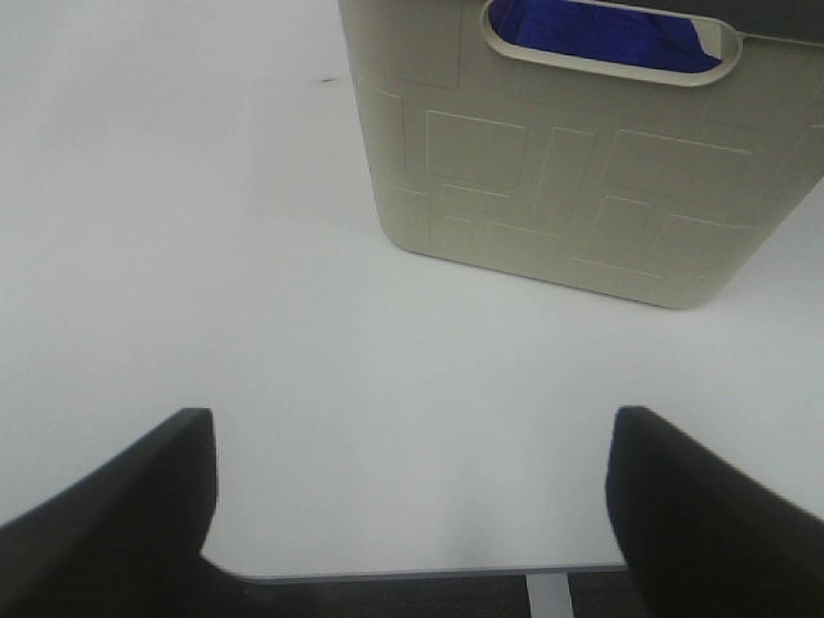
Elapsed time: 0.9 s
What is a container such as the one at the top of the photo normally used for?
Storing or carrying items.
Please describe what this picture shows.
A beige-green basket with a handle opening, through which something dark blue is visible, stands on a plain white surface, with two dark gripper fingers in the foreground.
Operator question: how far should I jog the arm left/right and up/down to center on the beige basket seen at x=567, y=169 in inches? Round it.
3 in right; 1 in up
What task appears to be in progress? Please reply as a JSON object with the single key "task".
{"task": "possibly approaching or handling a container or its contents with a gripper"}
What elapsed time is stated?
0.9 s
